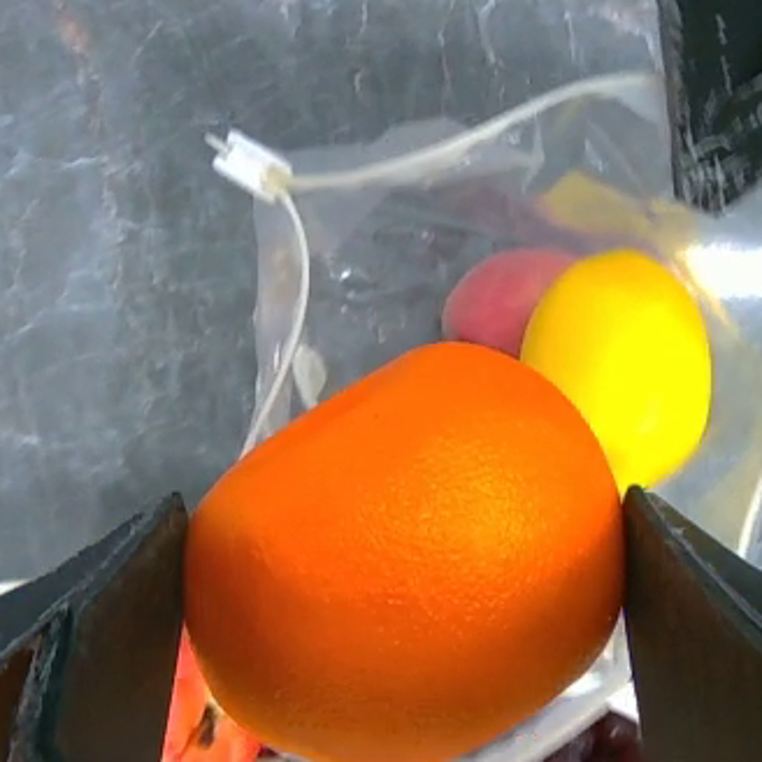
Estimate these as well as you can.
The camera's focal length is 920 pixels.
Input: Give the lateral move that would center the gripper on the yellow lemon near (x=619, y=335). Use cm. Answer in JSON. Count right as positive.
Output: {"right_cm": 6.8}
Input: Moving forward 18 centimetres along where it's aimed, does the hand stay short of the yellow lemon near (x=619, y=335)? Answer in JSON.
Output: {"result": false}
